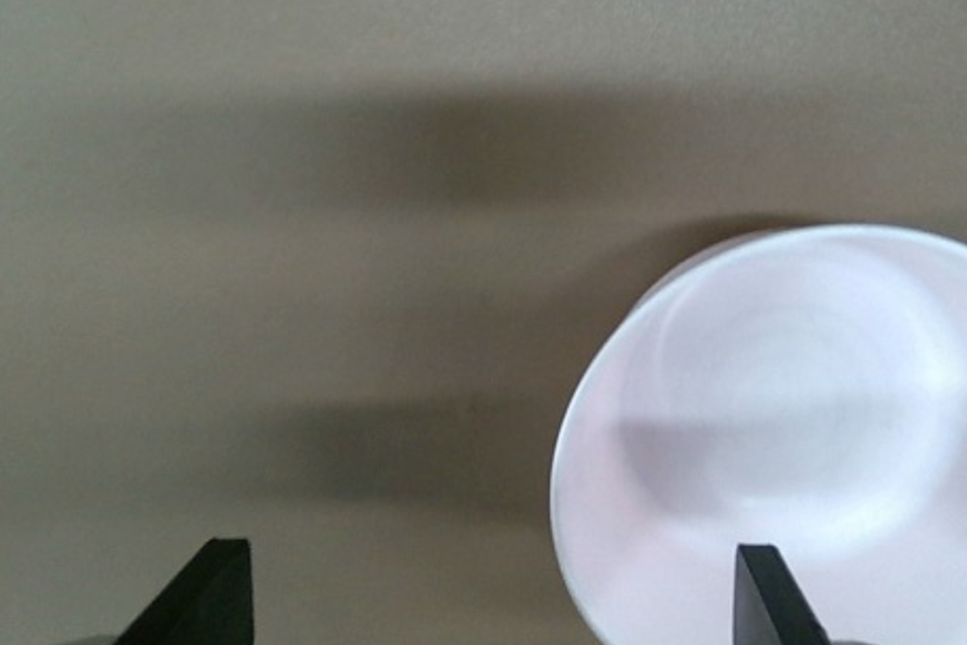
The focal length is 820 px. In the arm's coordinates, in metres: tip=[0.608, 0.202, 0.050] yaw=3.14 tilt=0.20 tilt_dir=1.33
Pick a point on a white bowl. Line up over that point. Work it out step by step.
White bowl: at (860, 398)
Where the gripper would land: (520, 417)
Offset right in the image ≈ 0.089 m
Offset up in the image ≈ 0.007 m
Image right, in the arm's axes = (cos(yaw), sin(yaw)) = (cos(3.14), sin(3.14)) = (-1.000, 0.002)
Image up, in the arm's axes = (-sin(yaw), cos(yaw)) = (-0.002, -1.000)
Move = offset right × image right + offset up × image up = 0.089 × (-1.000, 0.002) + 0.007 × (-0.002, -1.000) = (-0.089, -0.007) m
Goal = tip + move = (0.608, 0.202) + (-0.089, -0.007) = (0.519, 0.195) m
Length of the move = √((-0.089)² + (-0.007)²) = 0.089 m
Lined up already (within 0.02 m)? 0.089 ≥ 0.02, so no
